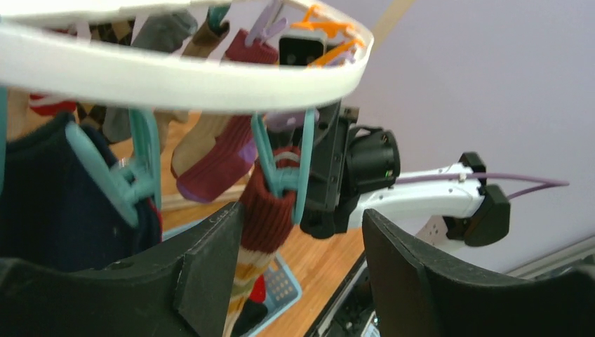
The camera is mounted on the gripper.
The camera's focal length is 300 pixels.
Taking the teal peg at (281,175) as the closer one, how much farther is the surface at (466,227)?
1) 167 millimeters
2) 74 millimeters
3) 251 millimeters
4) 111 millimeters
3)
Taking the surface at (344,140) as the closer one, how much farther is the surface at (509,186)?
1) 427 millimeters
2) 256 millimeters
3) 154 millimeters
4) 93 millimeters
1)
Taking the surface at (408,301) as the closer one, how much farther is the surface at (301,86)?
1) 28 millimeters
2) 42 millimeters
2)
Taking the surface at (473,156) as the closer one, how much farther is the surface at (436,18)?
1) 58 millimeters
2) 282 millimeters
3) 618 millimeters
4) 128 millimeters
2)
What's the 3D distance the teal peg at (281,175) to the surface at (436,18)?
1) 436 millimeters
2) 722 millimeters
2)
